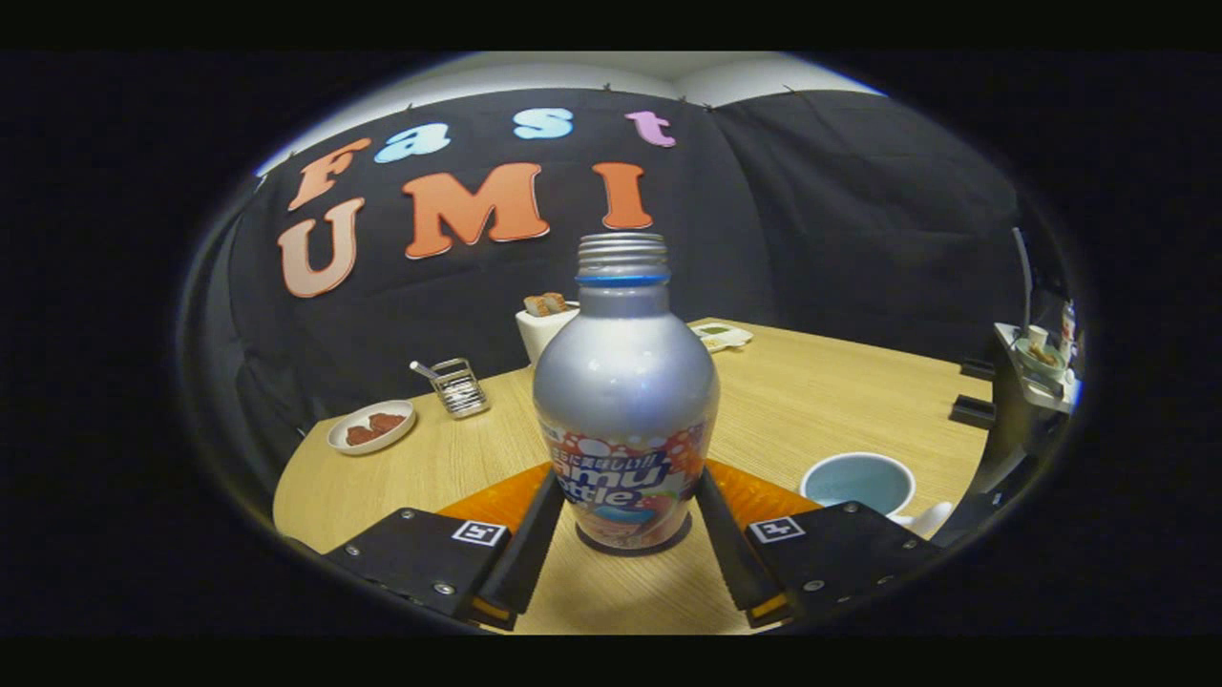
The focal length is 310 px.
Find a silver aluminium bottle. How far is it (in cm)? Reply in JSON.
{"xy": [625, 373], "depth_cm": 8.7}
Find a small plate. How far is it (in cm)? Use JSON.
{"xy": [392, 406], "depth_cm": 46.0}
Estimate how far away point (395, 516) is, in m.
0.069
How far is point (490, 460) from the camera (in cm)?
30.6
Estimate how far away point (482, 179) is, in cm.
49.1
